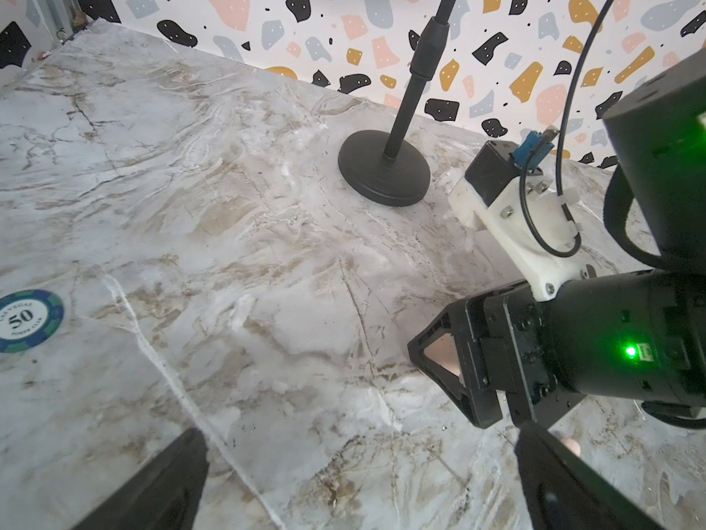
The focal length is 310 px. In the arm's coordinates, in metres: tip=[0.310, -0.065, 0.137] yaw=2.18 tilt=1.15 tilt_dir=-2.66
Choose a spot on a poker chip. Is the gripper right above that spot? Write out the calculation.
Poker chip: pixel (23, 318)
Spot straight below the gripper: (300, 493)
Error right in the image ≈ -0.187 m
Error up in the image ≈ 0.085 m
Image right, in the arm's axes = (cos(yaw), sin(yaw)) = (cos(2.18), sin(2.18)) = (-0.572, 0.820)
Image up, in the arm's axes = (-sin(yaw), cos(yaw)) = (-0.820, -0.572)
Move = error right * image right + error up * image up = -0.187 * (-0.572, 0.820) + 0.085 * (-0.820, -0.572) = (0.037, -0.202) m
New position = tip + move = (0.310, -0.065) + (0.037, -0.202) = (0.347, -0.267) m
Distance to move = sqrt(0.037^2 + (-0.202)^2) = 0.205 m
Lined up (within 0.02 m)? 0.205 >= 0.02, so no
